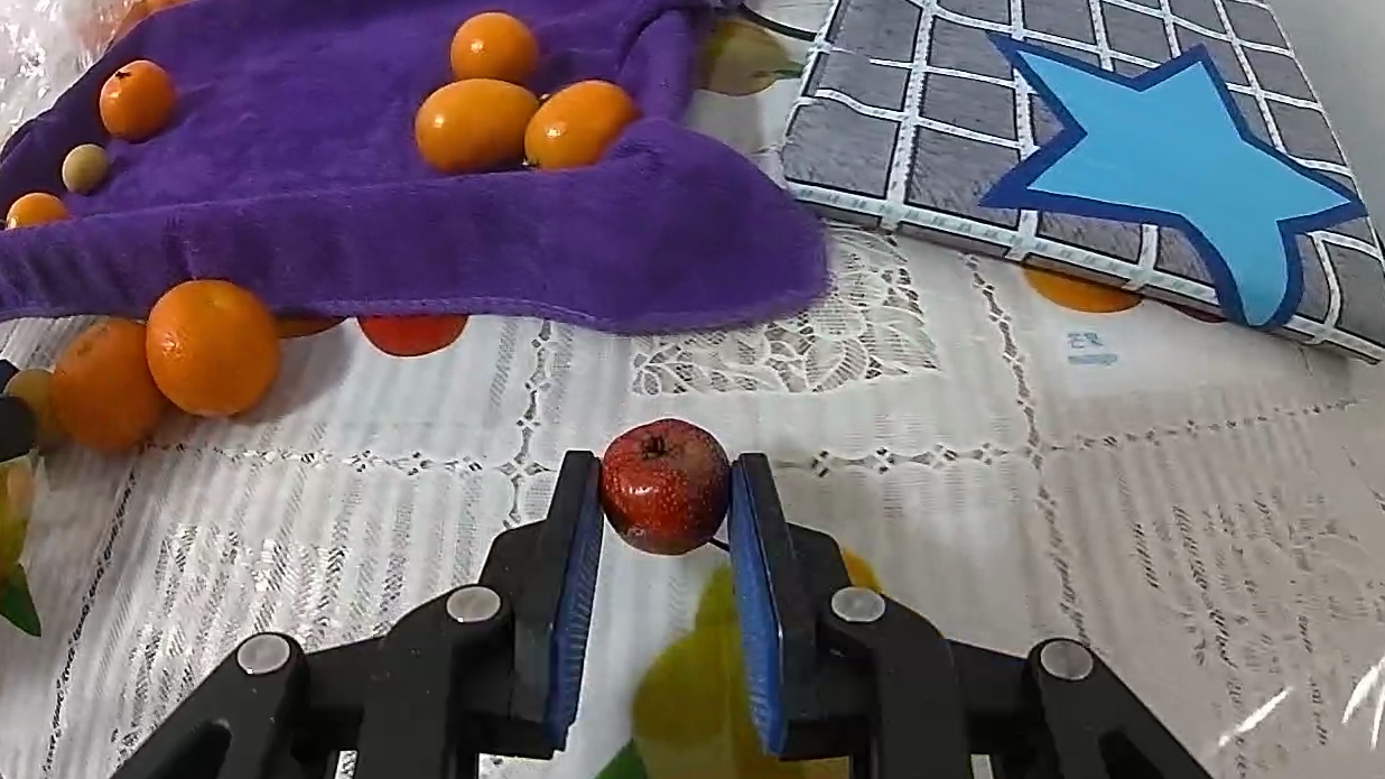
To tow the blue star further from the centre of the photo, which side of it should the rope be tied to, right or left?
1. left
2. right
2
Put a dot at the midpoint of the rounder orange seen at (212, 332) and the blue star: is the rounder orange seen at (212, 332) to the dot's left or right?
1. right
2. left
2
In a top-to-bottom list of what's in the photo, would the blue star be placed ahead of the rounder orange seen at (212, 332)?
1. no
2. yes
2
